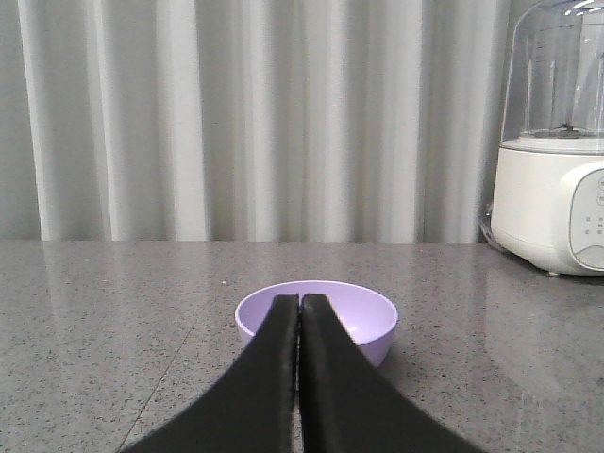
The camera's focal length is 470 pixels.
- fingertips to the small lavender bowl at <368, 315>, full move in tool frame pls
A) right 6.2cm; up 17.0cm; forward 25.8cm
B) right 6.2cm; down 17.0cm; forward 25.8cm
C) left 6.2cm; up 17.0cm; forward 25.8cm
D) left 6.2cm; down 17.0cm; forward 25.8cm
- B
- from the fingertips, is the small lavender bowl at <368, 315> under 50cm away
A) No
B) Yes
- B
